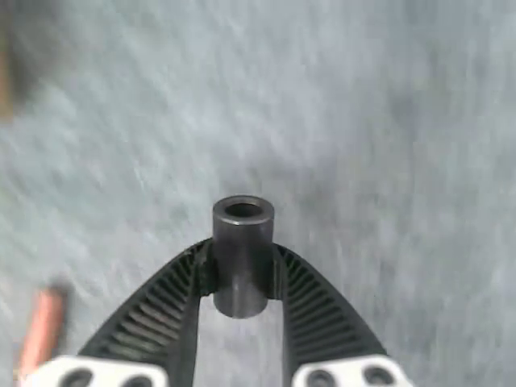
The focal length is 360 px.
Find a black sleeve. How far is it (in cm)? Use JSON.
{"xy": [241, 229], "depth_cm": 10.8}
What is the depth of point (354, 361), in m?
0.076
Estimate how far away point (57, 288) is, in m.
0.171
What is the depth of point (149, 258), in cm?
17.5
